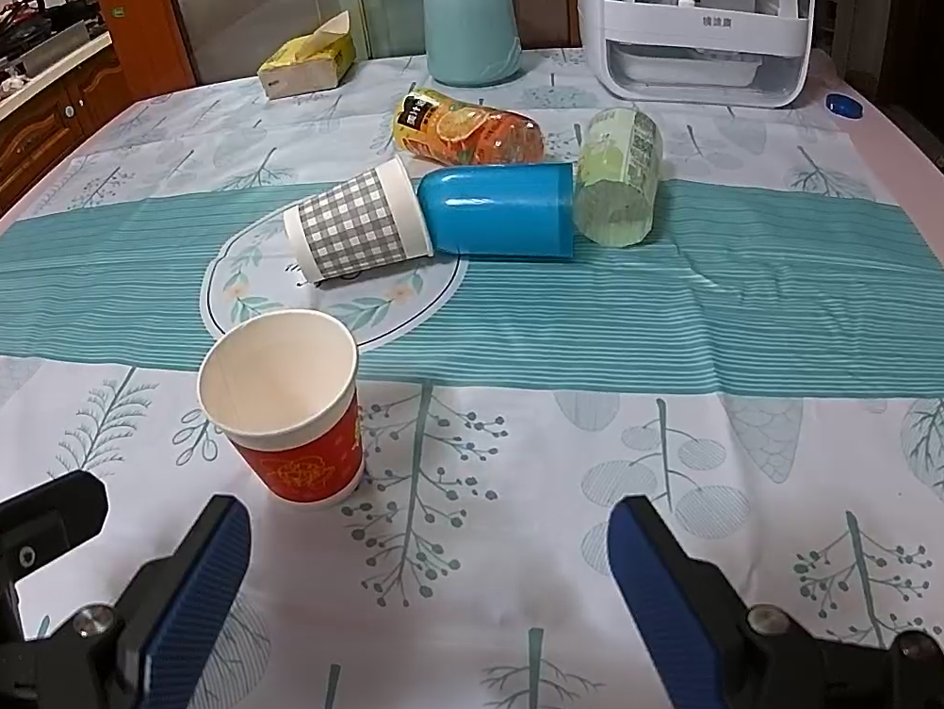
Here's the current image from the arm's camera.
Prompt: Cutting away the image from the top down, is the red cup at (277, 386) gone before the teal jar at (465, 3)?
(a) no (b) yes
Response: (a)

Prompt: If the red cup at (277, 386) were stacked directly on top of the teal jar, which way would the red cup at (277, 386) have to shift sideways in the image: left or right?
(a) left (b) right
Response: (b)

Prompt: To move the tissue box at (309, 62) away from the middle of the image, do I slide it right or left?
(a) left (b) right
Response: (a)

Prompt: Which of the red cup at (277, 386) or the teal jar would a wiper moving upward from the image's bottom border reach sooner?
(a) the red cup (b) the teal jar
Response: (a)

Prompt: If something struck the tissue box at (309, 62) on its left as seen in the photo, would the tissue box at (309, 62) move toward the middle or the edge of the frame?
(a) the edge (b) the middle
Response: (b)

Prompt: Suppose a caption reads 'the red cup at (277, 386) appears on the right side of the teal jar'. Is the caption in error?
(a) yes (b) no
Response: (a)

